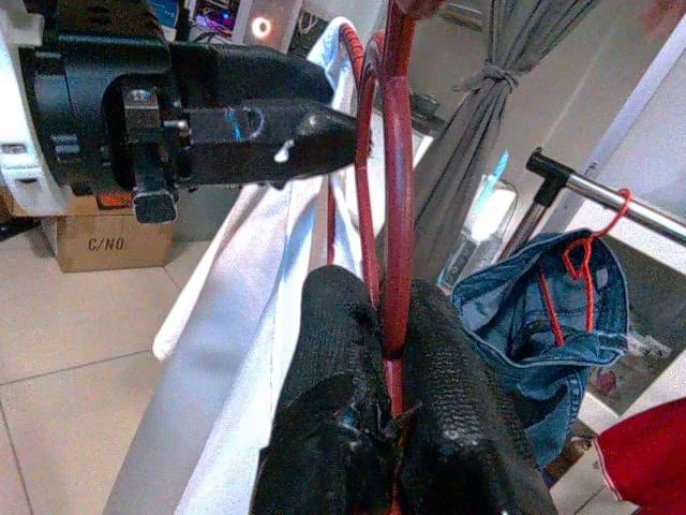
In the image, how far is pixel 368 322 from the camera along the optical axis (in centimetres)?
7.4

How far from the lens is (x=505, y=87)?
1.143 m

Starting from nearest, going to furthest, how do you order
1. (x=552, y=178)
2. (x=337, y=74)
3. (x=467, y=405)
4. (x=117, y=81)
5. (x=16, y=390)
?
1. (x=467, y=405)
2. (x=117, y=81)
3. (x=337, y=74)
4. (x=552, y=178)
5. (x=16, y=390)

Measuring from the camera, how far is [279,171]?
15.4cm

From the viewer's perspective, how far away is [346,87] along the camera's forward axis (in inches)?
7.70

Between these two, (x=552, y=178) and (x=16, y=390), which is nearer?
(x=552, y=178)

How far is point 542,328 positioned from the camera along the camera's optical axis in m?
0.526

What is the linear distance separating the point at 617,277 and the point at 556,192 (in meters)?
0.126

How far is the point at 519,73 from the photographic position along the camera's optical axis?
1.124 metres

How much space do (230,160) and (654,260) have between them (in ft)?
3.006

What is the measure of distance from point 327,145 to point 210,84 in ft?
0.155

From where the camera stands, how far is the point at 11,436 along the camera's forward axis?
34.44 inches

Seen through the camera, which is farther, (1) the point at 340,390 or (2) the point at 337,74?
(2) the point at 337,74

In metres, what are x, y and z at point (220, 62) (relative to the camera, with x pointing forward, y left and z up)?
(0.153, 0.045, 0.068)

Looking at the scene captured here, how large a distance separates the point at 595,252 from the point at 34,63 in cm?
58.3

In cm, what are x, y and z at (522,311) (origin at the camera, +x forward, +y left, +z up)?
(57.2, -23.3, -7.6)

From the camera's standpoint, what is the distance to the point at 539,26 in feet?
3.520
